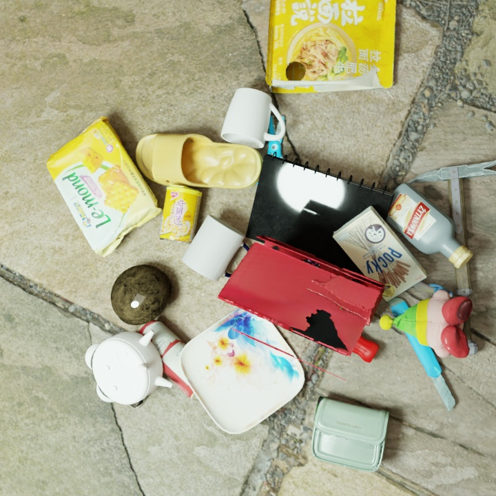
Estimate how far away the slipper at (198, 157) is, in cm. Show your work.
Edge pixels: (135, 156), (261, 165)
True size across the view ≈ 23.5 cm
Apparent size = √((261 - 135)² + (165 - 156)²) = 126 px
Focal length ≈ 630 px
Distance from the camera = focal length · true size / apparent size = 630 · 23.5 / 126 = 117.5 cm
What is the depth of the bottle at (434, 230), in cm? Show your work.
Edge pixels: (392, 200), (468, 261)
True size across the view ≈ 16.1 cm
Apparent size = √((468 - 392)² + (261 - 200)²) = 97 px
Distance from the camera = focal length · true size / apparent size = 630 · 16.1 / 97 = 104.6 cm
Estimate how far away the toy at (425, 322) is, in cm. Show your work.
Edge pixels: (379, 320), (467, 319)
True size across the view ≈ 14.4 cm
Apparent size = √((467 - 379)² + (320 - 319)²) = 88 px
Distance from the camera = focal length · true size / apparent size = 630 · 14.4 / 88 = 103.1 cm
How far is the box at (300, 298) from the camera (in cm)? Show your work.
Edge pixels: (226, 282), (377, 348)
True size across the view ≈ 25.8 cm
Apparent size = √((377 - 226)² + (348 - 282)²) = 165 px
Distance from the camera = focal length · true size / apparent size = 630 · 25.8 / 165 = 98.5 cm
